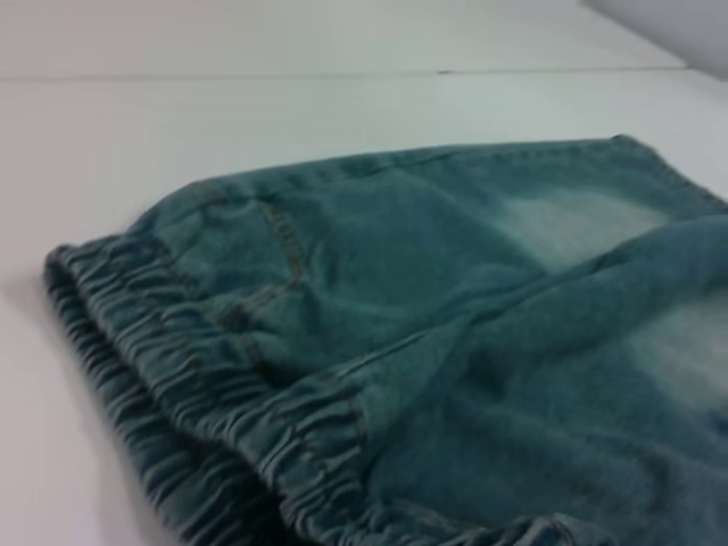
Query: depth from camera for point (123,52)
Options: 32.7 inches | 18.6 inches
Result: 18.6 inches
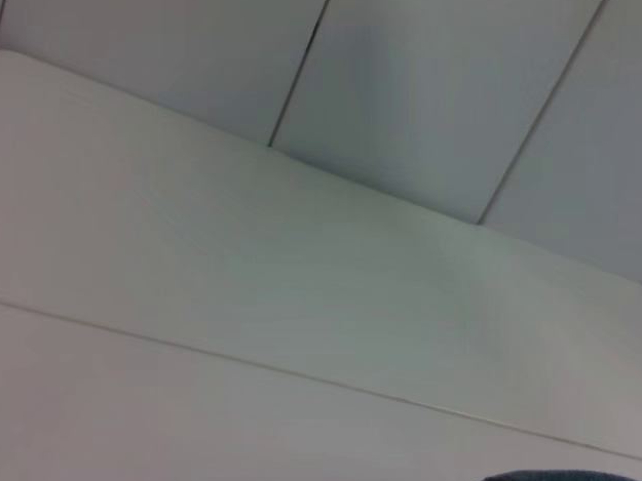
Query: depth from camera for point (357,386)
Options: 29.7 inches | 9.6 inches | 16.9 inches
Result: 16.9 inches
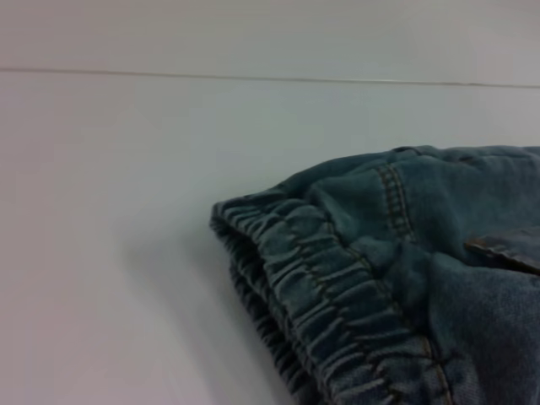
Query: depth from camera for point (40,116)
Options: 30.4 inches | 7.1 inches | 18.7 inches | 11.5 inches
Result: 11.5 inches
